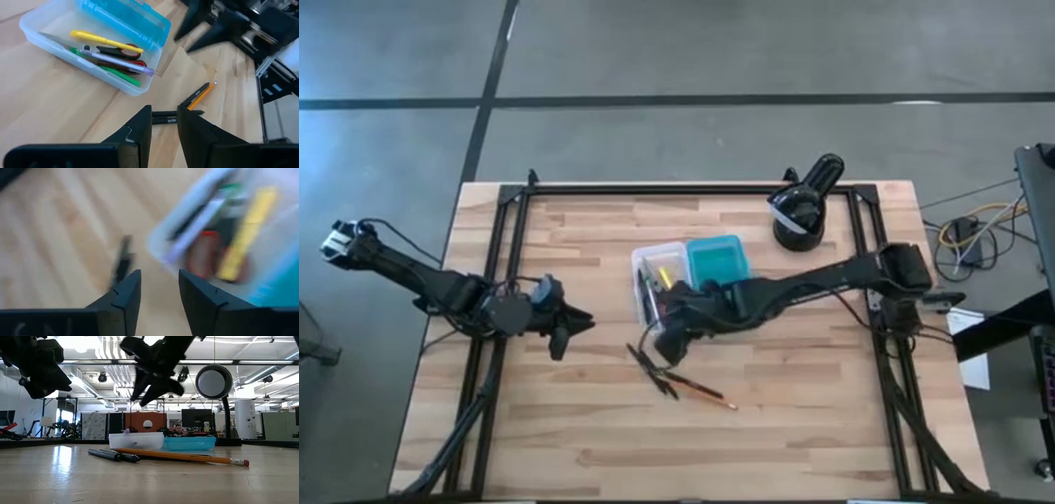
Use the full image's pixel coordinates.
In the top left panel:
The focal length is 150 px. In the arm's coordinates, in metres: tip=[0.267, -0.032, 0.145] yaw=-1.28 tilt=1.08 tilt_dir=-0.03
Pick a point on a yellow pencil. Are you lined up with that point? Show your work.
Yellow pencil: at (101, 42)
Going straight down, the gripper lands at: (104, 154)
Gap right in the picture ≈ -0.051 m
Gap up in the picture ≈ 0.183 m
Picture right, in the arm's axes = (cos(yaw), sin(yaw)) = (cos(-1.28), sin(-1.28)) = (0.287, -0.958)
Picture up, in the arm's axes = (-sin(yaw), cos(yaw)) = (0.958, 0.287)
Move = gap right × picture right + gap up × picture up = -0.051 × (0.287, -0.958) + 0.183 × (0.958, 0.287) = (0.161, 0.101) m
Goal = tip + move = (0.267, -0.032) + (0.161, 0.101) = (0.428, 0.069) m
Distance to move = √(0.161² + 0.101²) = 0.190 m
Lined up (within 0.02 m)? 0.190 ≥ 0.02, so no
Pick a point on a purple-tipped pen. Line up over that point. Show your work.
Purple-tipped pen: at (122, 63)
Going straight down, the gripper lands at: (104, 154)
Gap right in the picture ≈ -0.006 m (measured parallel to the ground, though from here the point appears right of the landing spot)
Gap up in the picture ≈ 0.144 m
Picture right, in the arm's axes = (cos(yaw), sin(yaw)) = (cos(-1.28), sin(-1.28)) = (0.287, -0.958)
Picture up, in the arm's axes = (-sin(yaw), cos(yaw)) = (0.958, 0.287)
Move = gap right × picture right + gap up × picture up = -0.006 × (0.287, -0.958) + 0.144 × (0.958, 0.287) = (0.136, 0.047) m
Goal = tip + move = (0.267, -0.032) + (0.136, 0.047) = (0.403, 0.015) m
Distance to move = √(0.136² + 0.047²) = 0.144 m
Lined up to begin with (within 0.02 m)? 0.144 ≥ 0.02, so no
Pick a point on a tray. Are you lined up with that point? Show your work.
Tray: at (51, 49)
Going straight down, the gripper lands at: (104, 154)
Gap right in the picture ≈ -0.117 m
Gap up in the picture ≈ 0.136 m
Picture right, in the arm's axes = (cos(yaw), sin(yaw)) = (cos(-1.28), sin(-1.28)) = (0.287, -0.958)
Picture up, in the arm's axes = (-sin(yaw), cos(yaw)) = (0.958, 0.287)
Move = gap right × picture right + gap up × picture up = -0.117 × (0.287, -0.958) + 0.136 × (0.958, 0.287) = (0.097, 0.151) m
Goal = tip + move = (0.267, -0.032) + (0.097, 0.151) = (0.364, 0.119) m
Distance to move = √(0.097² + 0.151²) = 0.179 m
Lined up (within 0.02 m)? 0.179 ≥ 0.02, so no
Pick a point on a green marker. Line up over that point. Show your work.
Green marker: at (114, 72)
Going straight down, the gripper lands at: (104, 154)
Gap right in the picture ≈ -0.013 m (measured parallel to the ground, though from here the point appears right of the landing spot)
Gap up in the picture ≈ 0.131 m
Picture right, in the arm's axes = (cos(yaw), sin(yaw)) = (cos(-1.28), sin(-1.28)) = (0.287, -0.958)
Picture up, in the arm's axes = (-sin(yaw), cos(yaw)) = (0.958, 0.287)
Move = gap right × picture right + gap up × picture up = -0.013 × (0.287, -0.958) + 0.131 × (0.958, 0.287) = (0.122, 0.050) m
Goal = tip + move = (0.267, -0.032) + (0.122, 0.050) = (0.389, 0.018) m
Distance to move = √(0.122² + 0.050²) = 0.132 m
Lined up to begin with (within 0.02 m)? 0.132 ≥ 0.02, so no
